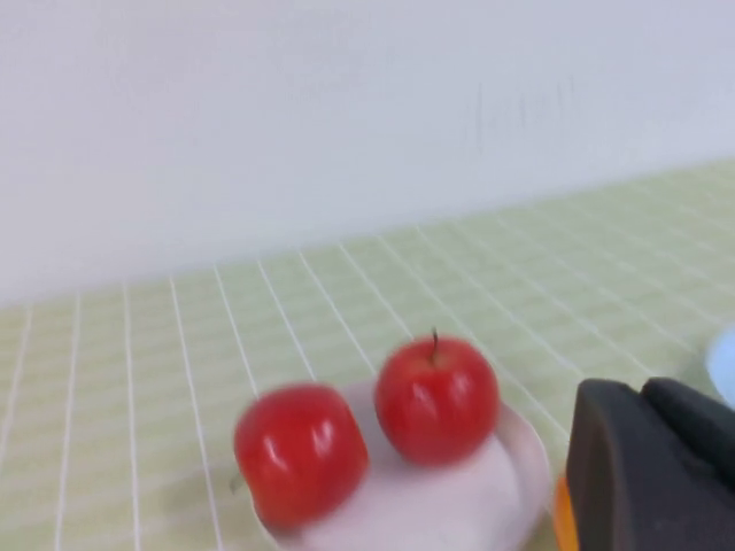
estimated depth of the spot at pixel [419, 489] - 43.7 cm
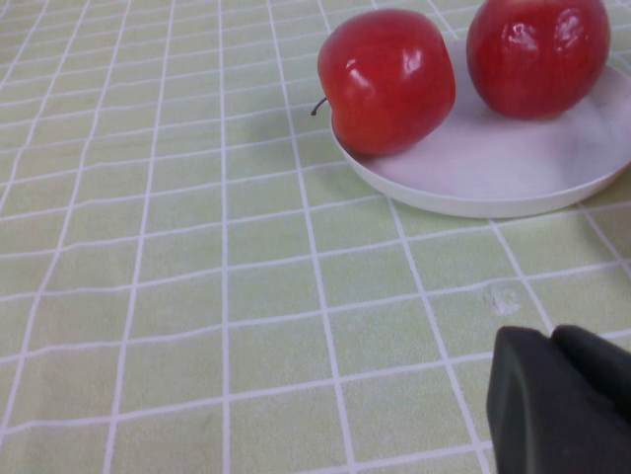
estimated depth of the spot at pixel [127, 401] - 26.3 cm
